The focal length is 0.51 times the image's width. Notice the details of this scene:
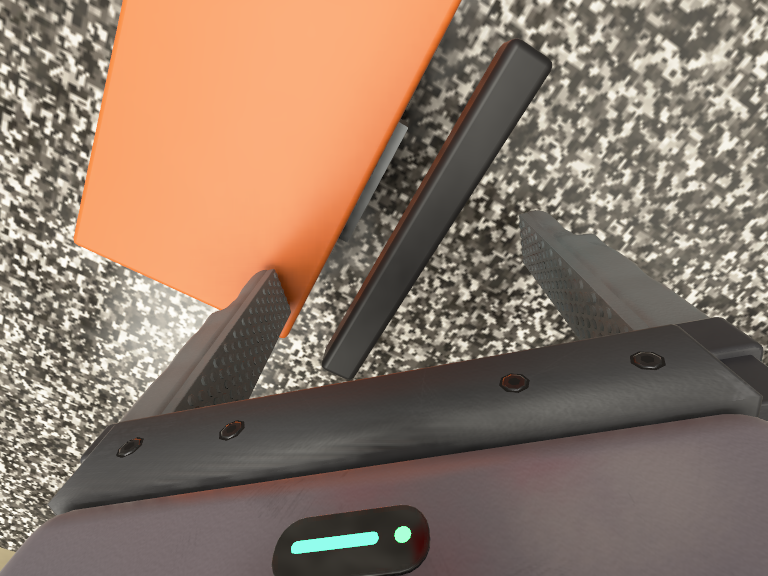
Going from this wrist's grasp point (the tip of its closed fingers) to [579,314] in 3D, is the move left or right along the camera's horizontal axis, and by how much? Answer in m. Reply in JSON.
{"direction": "right", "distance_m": 0.052}

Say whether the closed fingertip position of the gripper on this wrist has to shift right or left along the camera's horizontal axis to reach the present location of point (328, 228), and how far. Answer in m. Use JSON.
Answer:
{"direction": "left", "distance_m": 0.031}

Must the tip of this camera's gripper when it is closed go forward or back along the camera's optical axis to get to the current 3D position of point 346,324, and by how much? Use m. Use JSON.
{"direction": "back", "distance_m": 0.021}

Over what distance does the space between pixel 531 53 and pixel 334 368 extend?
13.4 centimetres

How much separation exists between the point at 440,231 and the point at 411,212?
12 mm

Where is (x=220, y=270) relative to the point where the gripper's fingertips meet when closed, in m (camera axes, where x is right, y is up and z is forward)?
(-0.084, -0.002, 0.008)

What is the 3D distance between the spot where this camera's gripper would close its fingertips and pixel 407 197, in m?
0.083

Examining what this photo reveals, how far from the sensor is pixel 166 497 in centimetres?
6.3

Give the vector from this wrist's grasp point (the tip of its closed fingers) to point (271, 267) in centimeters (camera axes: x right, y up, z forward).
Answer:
(-6.0, 0.0, 0.7)

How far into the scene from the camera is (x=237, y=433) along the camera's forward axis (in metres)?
0.072

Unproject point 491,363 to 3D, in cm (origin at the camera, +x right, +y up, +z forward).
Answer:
(1.9, -1.4, 7.2)

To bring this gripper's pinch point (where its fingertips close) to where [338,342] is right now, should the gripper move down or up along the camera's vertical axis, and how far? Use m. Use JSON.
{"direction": "down", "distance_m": 0.033}

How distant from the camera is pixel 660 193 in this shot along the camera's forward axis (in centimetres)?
24.7

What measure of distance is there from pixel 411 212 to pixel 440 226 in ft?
0.038

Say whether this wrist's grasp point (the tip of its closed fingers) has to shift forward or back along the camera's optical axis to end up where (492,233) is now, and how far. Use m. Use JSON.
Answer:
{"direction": "forward", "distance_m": 0.076}

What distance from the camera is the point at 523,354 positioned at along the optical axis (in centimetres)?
7.3

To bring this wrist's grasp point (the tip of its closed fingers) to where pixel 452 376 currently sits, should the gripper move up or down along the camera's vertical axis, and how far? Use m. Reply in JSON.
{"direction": "down", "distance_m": 0.026}

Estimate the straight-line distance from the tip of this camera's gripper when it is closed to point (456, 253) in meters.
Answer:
0.094

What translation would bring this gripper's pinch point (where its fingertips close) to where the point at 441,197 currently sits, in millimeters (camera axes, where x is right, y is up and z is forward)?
(14, 21, -45)

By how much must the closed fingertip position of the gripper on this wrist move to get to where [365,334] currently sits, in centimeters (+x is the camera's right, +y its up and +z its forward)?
(-1.4, -2.9, -2.0)
